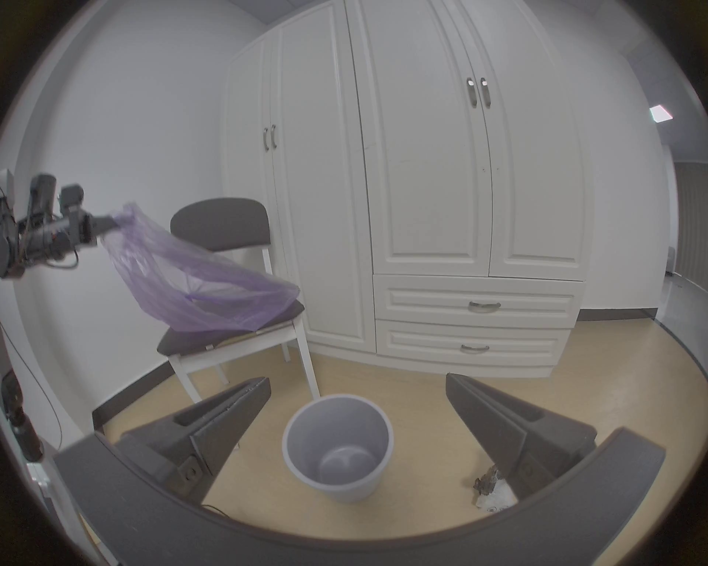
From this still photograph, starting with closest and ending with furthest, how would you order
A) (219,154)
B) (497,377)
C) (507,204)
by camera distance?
(507,204) → (497,377) → (219,154)

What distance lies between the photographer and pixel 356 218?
0.651m

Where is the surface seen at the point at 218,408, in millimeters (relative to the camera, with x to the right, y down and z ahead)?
(-47, 43, 49)

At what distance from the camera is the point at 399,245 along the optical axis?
0.629 meters

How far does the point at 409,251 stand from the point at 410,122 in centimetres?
42.5

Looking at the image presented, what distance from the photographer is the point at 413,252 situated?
24.38 inches

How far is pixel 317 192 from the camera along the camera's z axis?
0.667 m

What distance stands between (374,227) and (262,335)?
0.481m

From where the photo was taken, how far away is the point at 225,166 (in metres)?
0.789

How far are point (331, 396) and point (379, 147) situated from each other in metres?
0.739

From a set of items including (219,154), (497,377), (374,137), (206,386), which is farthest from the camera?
(219,154)

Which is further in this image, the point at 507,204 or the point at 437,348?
the point at 437,348

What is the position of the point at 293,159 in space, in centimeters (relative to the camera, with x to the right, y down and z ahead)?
(-24.1, -48.9, 65.6)

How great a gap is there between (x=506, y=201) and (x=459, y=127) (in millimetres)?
268

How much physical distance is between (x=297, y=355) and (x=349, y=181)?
85.7cm

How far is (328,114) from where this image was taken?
1.804ft

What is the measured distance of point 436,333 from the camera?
679 millimetres

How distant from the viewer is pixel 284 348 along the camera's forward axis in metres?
0.896

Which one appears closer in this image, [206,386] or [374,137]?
[374,137]

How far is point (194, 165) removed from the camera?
0.774 meters

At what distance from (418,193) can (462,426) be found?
30.54 inches

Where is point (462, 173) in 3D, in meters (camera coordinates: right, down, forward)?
(0.325, -0.334, 0.483)

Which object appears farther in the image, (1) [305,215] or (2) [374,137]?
(1) [305,215]
